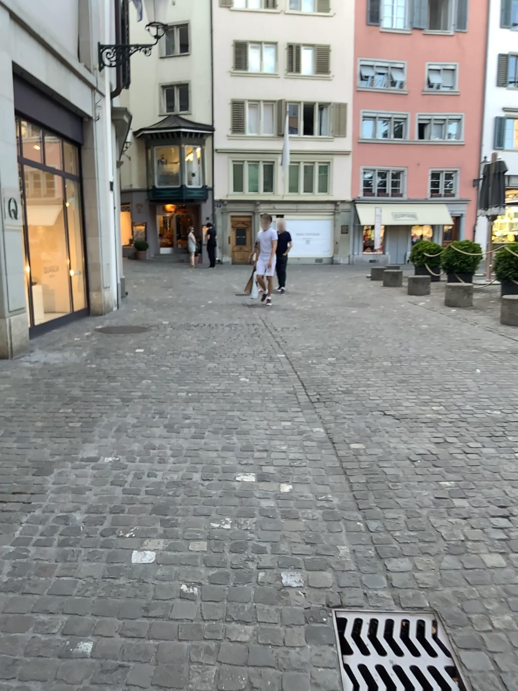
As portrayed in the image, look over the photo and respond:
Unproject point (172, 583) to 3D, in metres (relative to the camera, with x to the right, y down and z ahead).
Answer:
(-0.33, 0.94, 2.22)

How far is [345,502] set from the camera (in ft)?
9.61

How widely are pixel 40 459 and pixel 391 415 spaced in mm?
2421

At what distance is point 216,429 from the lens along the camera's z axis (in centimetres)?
396

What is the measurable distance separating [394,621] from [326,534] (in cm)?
58

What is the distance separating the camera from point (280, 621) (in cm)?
204

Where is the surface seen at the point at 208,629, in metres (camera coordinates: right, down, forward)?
(-0.17, 0.99, 1.98)

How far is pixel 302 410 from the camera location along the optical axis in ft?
14.4

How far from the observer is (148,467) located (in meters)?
3.29

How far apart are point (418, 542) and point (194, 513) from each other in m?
1.04

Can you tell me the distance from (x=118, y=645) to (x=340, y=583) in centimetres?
87

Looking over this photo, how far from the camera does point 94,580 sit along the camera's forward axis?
7.25 feet

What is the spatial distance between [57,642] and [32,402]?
110 inches

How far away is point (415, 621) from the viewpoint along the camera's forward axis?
208 cm

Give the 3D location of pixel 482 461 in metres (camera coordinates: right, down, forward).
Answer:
(1.31, 0.72, 3.38)

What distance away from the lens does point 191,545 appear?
2482 mm

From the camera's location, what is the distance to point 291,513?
2807mm
